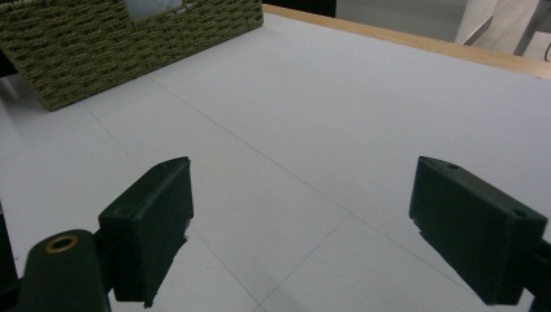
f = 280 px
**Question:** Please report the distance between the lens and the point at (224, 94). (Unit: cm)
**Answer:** 36.0cm

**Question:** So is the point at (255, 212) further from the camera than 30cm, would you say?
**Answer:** no

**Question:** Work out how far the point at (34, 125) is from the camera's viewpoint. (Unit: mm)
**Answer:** 346mm

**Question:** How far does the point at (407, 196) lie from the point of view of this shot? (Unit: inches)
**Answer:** 8.8in

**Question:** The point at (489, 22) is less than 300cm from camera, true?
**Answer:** yes

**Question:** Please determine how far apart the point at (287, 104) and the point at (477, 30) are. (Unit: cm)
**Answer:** 205.3cm

